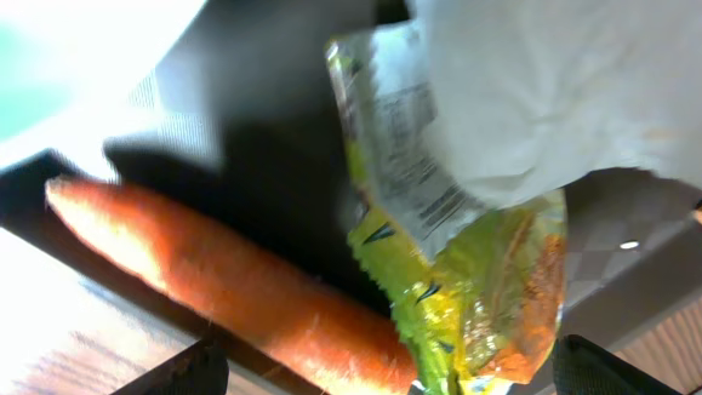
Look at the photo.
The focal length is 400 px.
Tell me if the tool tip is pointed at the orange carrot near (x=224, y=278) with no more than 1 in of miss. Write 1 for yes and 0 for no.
0
